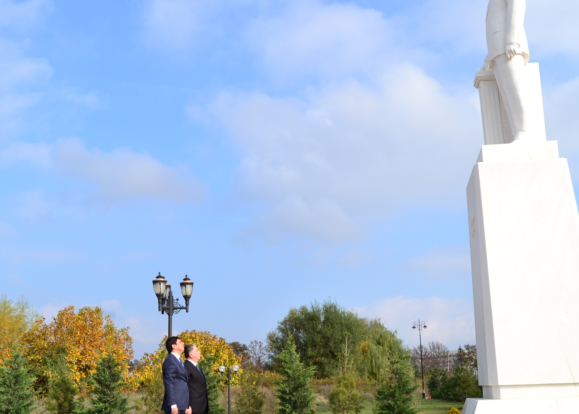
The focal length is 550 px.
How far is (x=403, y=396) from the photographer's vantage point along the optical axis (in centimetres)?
1984

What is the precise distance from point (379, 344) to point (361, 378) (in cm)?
361

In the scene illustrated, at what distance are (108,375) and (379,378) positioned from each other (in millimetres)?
19059

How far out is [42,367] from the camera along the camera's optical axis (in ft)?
95.7

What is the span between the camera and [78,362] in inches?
1174

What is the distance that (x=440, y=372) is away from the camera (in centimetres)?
3590

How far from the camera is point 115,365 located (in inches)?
821

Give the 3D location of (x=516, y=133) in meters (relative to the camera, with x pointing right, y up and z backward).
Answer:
(2.57, 0.84, -6.39)

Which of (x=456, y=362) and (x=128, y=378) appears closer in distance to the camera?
(x=128, y=378)

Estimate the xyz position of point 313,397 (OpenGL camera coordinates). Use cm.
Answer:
(95, -766, -2218)

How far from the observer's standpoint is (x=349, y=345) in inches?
1476

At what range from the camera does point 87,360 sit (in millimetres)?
29578

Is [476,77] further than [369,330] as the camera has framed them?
No

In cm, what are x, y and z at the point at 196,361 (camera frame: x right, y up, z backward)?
(-115, -190, -673)

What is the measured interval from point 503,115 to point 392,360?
657 inches

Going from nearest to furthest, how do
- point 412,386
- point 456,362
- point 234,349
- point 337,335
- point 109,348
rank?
point 412,386 < point 109,348 < point 337,335 < point 456,362 < point 234,349

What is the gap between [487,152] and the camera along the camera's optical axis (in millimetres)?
6250

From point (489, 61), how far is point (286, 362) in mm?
17618

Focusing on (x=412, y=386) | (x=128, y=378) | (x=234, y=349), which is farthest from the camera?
(x=234, y=349)

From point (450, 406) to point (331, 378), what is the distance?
862 centimetres

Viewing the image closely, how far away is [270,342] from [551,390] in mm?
35922

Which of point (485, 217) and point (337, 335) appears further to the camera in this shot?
point (337, 335)

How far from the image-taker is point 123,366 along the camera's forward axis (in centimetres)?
2149
